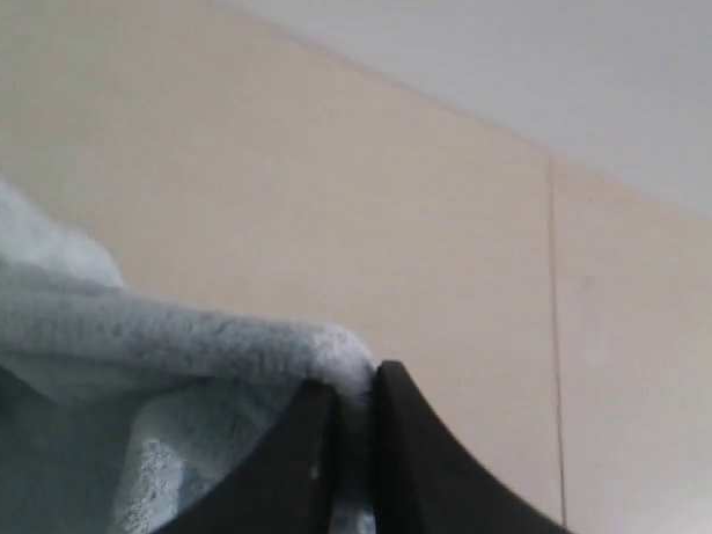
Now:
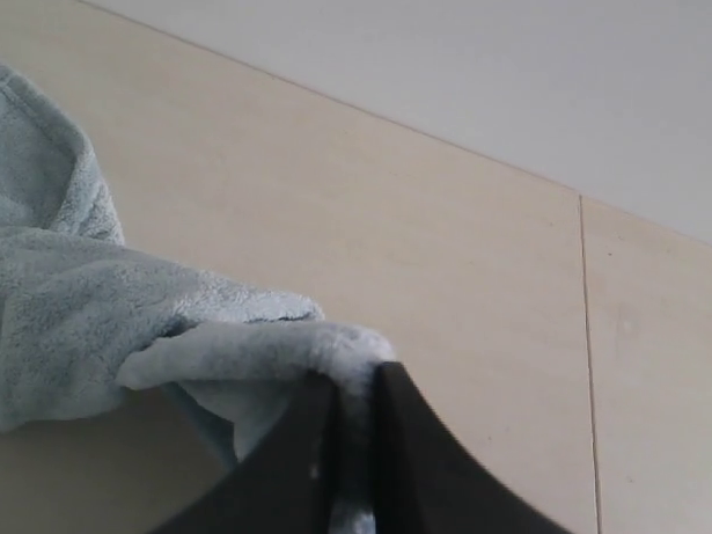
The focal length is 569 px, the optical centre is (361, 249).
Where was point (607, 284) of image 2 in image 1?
[574, 253]
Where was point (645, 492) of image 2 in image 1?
[611, 475]
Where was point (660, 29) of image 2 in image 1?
out of view
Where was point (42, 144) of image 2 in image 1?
out of view
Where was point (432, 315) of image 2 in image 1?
[390, 290]
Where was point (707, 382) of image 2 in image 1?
[673, 355]
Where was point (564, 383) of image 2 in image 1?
[530, 362]
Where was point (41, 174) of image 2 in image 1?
out of view
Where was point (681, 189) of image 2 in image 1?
[654, 151]
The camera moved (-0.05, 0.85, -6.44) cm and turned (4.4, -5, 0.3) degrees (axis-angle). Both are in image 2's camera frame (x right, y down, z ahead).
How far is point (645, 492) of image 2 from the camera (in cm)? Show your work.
Same point in image 1: (611, 475)
Lens distortion: small
With the camera's turn undone = (611, 475) rotated by (-4.4, 5, -0.3) degrees = (685, 537)
Disparity in y = 537 - 492 = 45 px
Pixels from centre = 537 - 249 = 288 px
Depth = (focal length * move down - pixels from centre * move ahead) / disparity = (569 * 0.85 - 288 * (-6.44)) / 45 = (483.65 - (-1854.72)) / 45 = 2338.37 / 45 = 52.0 cm
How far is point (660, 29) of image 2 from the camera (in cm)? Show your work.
Same point in image 1: out of view, so can't triangulate
Estimated depth: about 47.0 cm
